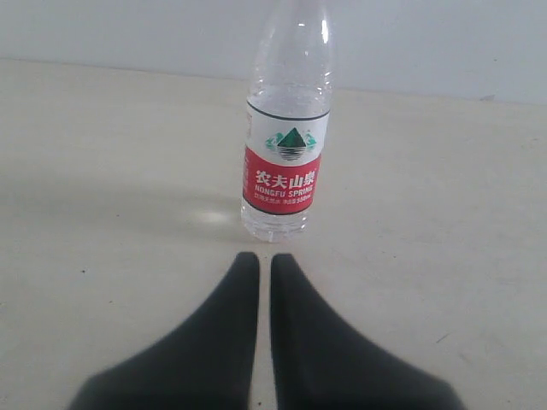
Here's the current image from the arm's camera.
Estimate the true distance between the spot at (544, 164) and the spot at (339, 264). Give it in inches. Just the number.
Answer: 13.4
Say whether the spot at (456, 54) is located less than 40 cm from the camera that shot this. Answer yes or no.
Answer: No
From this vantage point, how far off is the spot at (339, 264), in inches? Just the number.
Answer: 14.2
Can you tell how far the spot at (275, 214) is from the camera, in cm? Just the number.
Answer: 35.6
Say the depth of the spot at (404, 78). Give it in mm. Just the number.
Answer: 658
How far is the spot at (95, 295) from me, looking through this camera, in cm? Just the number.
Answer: 31.3
